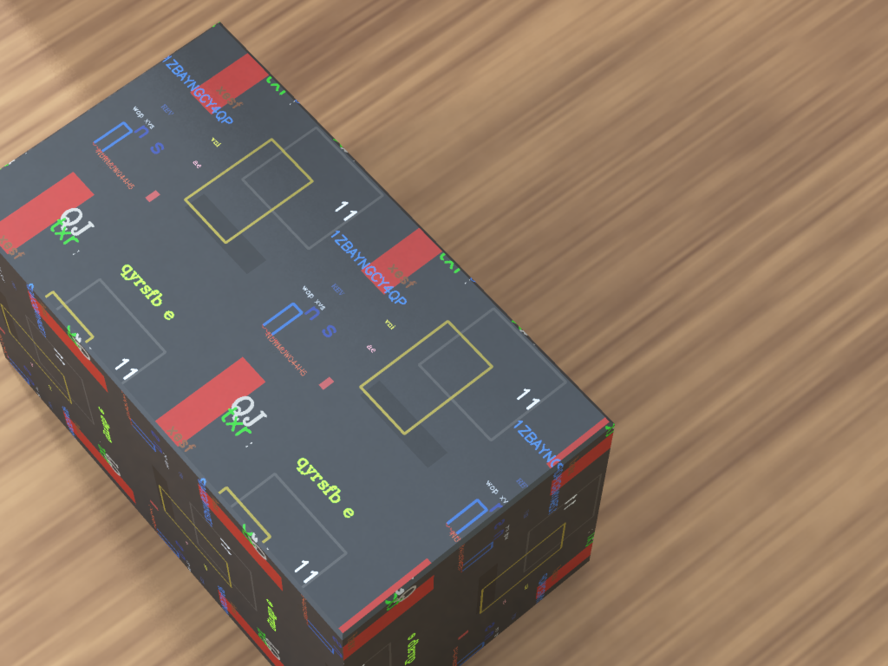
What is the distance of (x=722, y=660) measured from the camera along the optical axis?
50.1 centimetres

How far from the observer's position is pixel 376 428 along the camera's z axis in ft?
1.47

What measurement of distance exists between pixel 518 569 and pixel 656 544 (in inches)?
1.94

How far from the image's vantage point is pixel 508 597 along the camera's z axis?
0.49m

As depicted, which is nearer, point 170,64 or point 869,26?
point 170,64

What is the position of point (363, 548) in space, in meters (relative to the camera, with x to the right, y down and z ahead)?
(-0.015, 0.040, 0.435)

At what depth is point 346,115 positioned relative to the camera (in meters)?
0.56

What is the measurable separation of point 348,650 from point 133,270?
8.8 centimetres

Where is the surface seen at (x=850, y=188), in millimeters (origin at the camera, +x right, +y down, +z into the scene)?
(97, -34, 557)

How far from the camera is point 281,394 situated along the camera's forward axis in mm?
450

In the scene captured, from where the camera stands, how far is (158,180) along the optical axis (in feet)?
1.55

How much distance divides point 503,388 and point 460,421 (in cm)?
1.1

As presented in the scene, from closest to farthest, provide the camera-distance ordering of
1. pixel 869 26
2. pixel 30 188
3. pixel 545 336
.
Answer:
pixel 30 188, pixel 545 336, pixel 869 26

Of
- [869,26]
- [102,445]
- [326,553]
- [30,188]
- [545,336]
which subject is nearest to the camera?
[326,553]

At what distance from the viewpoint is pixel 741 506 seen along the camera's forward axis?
0.52 m

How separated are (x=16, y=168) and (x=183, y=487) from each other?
0.243 ft

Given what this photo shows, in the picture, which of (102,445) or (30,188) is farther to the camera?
(102,445)

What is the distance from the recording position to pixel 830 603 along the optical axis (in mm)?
508

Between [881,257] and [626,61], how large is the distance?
80mm

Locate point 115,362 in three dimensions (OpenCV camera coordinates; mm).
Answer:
(-64, 6, 453)

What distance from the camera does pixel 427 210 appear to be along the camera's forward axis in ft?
1.81

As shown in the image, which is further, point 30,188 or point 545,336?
point 545,336

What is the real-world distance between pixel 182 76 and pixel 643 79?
13.5 centimetres
